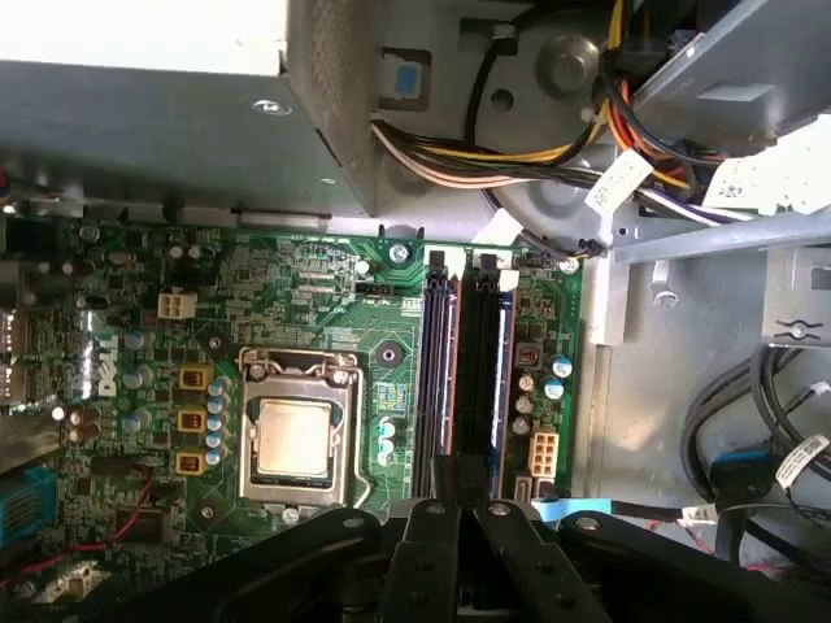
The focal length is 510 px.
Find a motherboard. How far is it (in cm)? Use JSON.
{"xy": [235, 382], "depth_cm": 21.9}
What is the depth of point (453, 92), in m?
0.223
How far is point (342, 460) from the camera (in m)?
0.217
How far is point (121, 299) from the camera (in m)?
0.219
